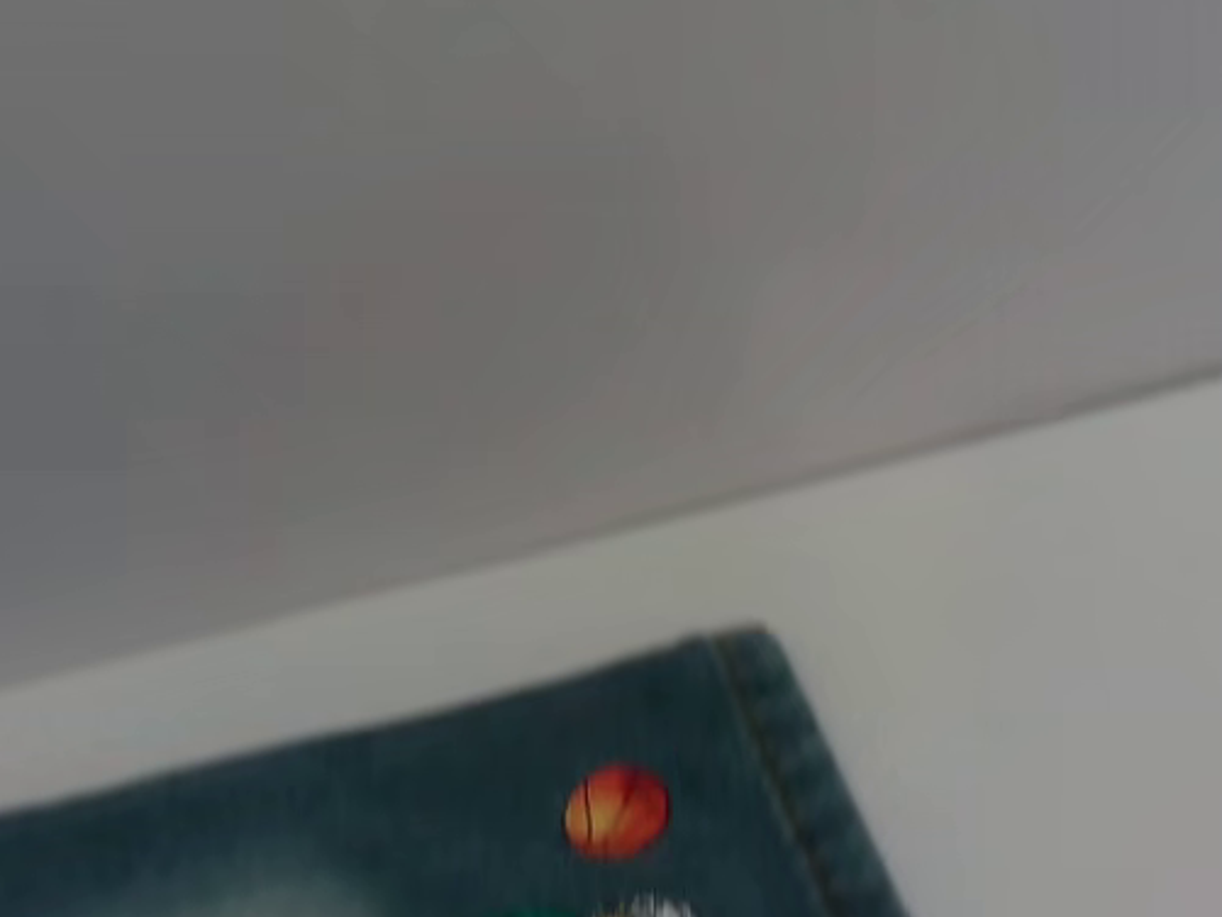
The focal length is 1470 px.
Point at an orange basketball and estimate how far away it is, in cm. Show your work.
Position in the image: (620, 810)
Opposite edges: (567, 813), (667, 813)
Apparent size = 667 − 567 = 100 px
True size ≈ 2.7 cm
Distance = focal length × true size ÷ apparent size = 1470 × 2.7 ÷ 100 = 39.7 cm
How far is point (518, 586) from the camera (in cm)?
46.9
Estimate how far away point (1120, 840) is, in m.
0.35
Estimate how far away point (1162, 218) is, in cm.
42.2
